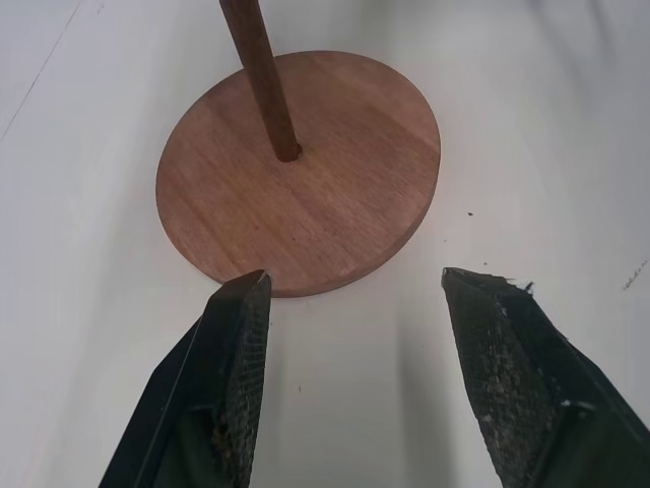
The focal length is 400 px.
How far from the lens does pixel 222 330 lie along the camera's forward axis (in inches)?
2.82

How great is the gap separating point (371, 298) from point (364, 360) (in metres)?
0.03

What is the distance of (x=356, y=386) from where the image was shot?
0.489ft

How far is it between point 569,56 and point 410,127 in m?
0.09

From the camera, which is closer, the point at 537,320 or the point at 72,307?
the point at 537,320

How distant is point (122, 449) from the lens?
5.6cm

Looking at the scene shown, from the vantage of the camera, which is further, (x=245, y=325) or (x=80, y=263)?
(x=80, y=263)

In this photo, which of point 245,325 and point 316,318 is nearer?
point 245,325

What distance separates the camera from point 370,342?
157mm

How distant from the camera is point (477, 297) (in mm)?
82

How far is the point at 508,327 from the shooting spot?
0.07 metres

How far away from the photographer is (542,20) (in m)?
0.21

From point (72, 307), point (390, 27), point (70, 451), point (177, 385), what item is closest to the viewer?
point (177, 385)

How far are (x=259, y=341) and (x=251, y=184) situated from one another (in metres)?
0.11

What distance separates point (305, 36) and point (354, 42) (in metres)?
0.03

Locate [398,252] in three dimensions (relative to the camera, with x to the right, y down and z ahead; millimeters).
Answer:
(31, 3, 171)

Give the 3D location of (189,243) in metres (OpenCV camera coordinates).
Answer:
(-0.061, -0.001, 0.180)

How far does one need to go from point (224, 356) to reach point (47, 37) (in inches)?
14.03

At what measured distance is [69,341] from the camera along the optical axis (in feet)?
0.59

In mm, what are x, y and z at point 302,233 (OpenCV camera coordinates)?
(-10, -5, 172)

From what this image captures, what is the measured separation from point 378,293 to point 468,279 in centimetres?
7.5

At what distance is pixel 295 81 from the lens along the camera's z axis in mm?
214

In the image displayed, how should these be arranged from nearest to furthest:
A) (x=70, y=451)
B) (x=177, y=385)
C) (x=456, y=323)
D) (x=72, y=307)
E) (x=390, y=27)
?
(x=177, y=385)
(x=456, y=323)
(x=70, y=451)
(x=72, y=307)
(x=390, y=27)
